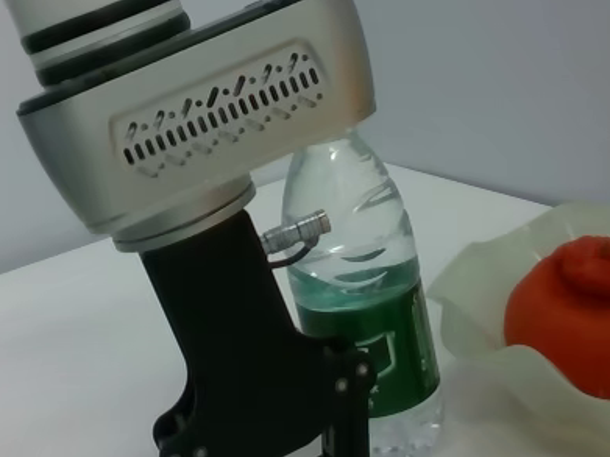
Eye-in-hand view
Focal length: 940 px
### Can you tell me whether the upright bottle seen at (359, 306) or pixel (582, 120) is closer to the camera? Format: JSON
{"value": "upright bottle seen at (359, 306)"}

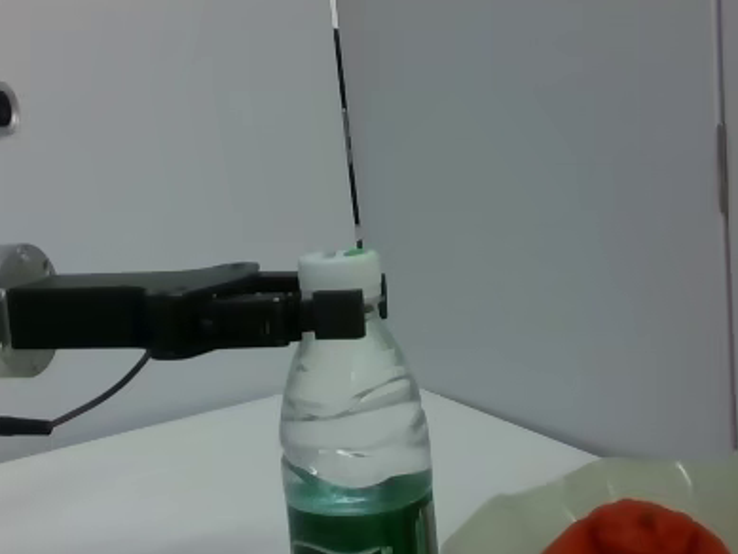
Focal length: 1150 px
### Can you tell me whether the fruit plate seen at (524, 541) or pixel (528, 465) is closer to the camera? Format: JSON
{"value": "fruit plate seen at (524, 541)"}

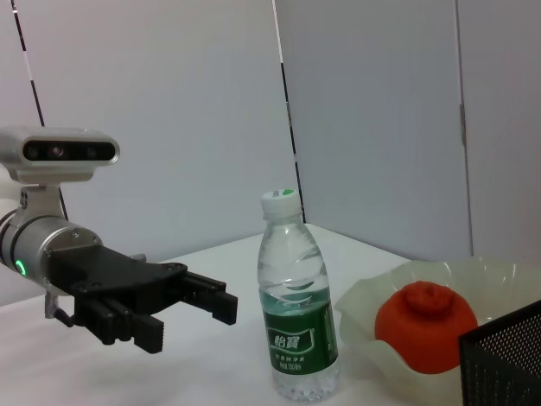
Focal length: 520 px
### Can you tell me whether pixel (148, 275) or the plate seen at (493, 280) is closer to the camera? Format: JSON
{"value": "pixel (148, 275)"}

